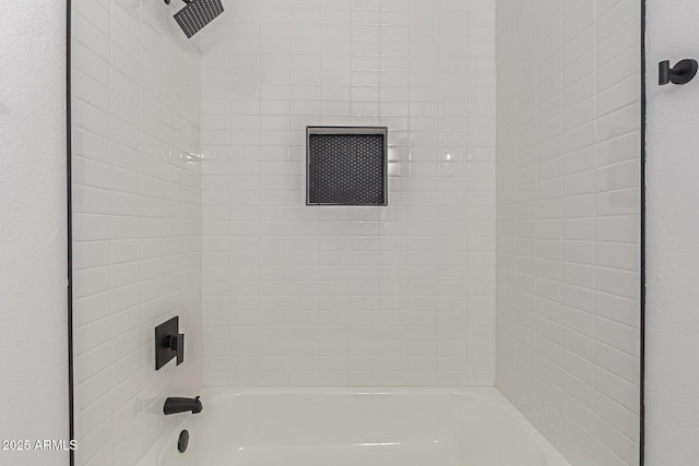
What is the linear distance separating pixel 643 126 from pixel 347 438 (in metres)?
1.60

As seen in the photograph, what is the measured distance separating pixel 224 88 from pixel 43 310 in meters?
1.32

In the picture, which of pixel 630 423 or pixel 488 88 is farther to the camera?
pixel 488 88

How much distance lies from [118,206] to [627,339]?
1.38 metres

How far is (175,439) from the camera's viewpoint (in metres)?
1.48

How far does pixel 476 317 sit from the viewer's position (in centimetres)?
193

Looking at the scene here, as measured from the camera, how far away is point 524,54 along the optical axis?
1.62 metres

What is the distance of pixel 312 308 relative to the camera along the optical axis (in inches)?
75.5

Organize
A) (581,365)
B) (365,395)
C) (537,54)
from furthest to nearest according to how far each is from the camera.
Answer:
(365,395), (537,54), (581,365)

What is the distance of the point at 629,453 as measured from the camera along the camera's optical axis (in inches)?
40.8

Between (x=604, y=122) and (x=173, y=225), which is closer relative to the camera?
(x=604, y=122)

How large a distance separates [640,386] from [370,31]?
1663 mm

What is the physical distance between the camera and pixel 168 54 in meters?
1.56

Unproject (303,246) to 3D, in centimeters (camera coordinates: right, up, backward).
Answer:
(-21, -6, -192)

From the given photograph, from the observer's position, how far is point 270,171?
1.91 metres

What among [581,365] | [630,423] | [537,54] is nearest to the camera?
[630,423]

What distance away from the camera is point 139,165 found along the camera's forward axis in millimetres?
1332

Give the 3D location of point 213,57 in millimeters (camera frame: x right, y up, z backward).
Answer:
(-604, 781, -1896)

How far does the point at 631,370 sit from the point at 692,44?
2.36ft

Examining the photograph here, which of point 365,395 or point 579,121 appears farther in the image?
point 365,395

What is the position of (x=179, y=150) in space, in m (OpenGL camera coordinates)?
(-0.66, 0.32, -1.67)

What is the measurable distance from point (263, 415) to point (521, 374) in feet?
3.57

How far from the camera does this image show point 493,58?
193 centimetres
